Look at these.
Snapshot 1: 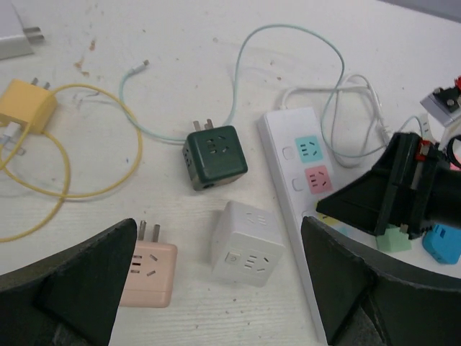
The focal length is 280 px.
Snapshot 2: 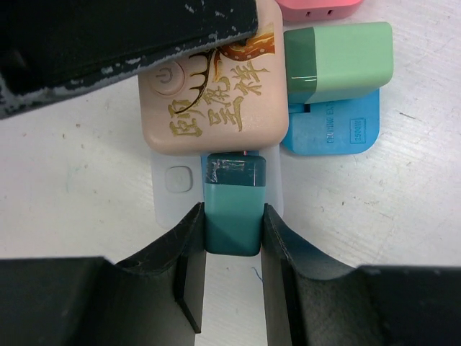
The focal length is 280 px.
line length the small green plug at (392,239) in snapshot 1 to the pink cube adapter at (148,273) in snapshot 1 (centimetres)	32.1
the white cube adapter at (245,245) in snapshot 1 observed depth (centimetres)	26.7
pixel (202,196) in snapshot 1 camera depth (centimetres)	34.2
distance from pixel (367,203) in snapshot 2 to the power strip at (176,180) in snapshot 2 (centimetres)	13.0
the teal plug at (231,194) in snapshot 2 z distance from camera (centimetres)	12.4
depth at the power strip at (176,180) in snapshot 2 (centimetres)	20.4
